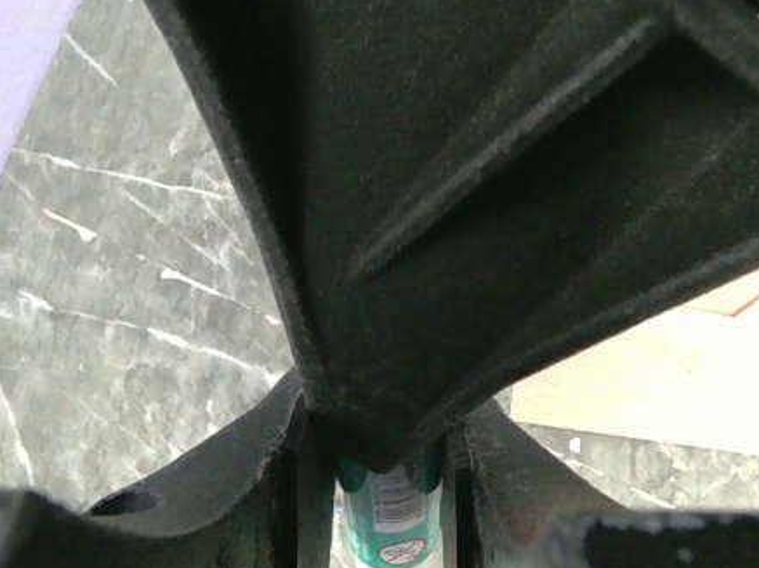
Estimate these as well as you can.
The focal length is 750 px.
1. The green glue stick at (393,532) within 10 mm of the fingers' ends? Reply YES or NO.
NO.
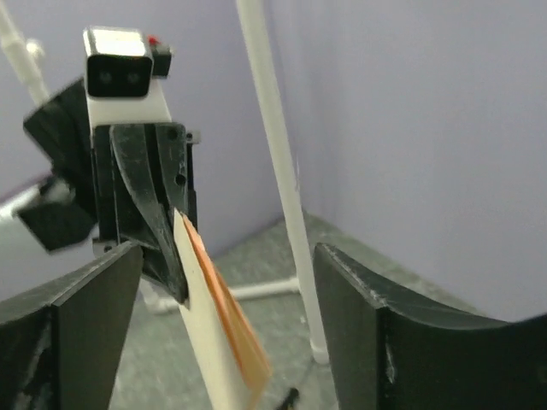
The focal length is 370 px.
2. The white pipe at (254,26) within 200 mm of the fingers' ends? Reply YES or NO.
NO.
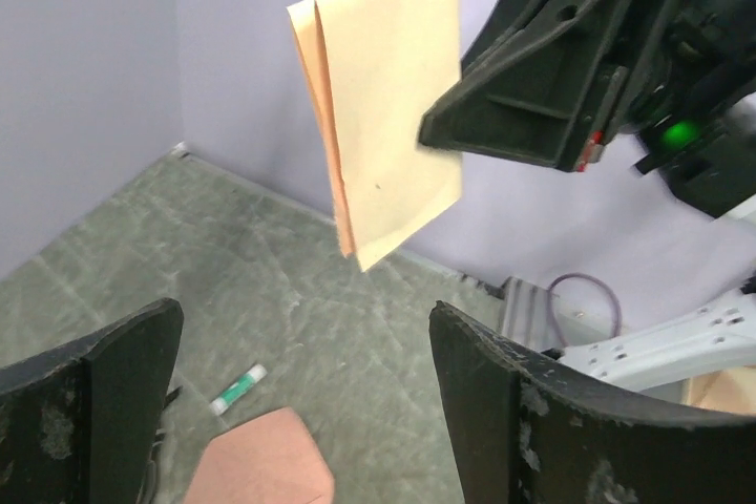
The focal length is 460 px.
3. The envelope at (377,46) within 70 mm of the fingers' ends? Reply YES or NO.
NO.
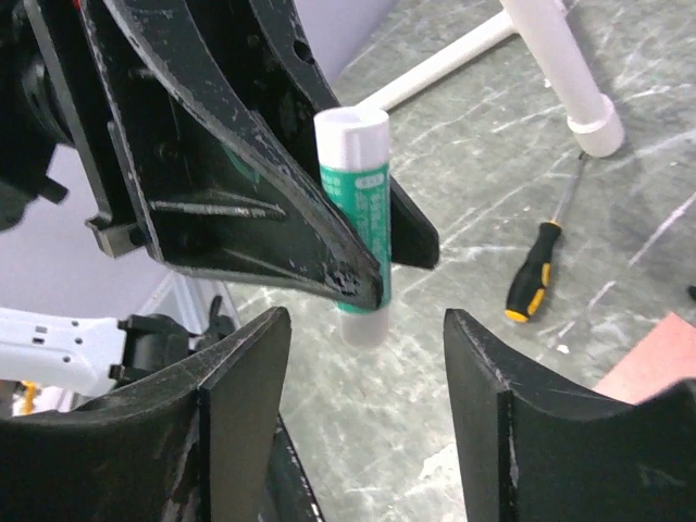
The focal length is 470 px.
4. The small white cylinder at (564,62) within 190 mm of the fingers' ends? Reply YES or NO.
NO.
